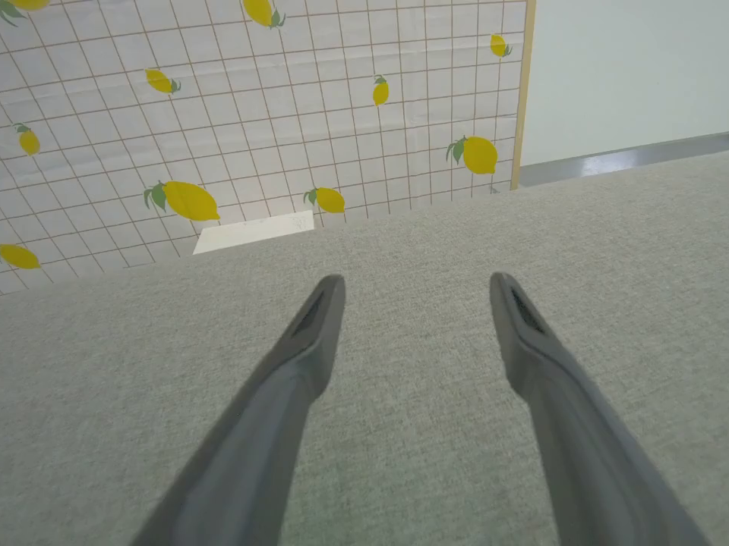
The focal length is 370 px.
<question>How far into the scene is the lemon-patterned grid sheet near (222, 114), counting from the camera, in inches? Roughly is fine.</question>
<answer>25 in</answer>
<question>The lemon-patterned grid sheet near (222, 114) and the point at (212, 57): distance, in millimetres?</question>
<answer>87 mm</answer>
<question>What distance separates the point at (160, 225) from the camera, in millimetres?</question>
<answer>742 mm</answer>
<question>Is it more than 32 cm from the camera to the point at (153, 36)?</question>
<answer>yes</answer>
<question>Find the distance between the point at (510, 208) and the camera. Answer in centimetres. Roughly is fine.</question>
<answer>25 cm</answer>
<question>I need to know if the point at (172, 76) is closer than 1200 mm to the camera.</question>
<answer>yes</answer>
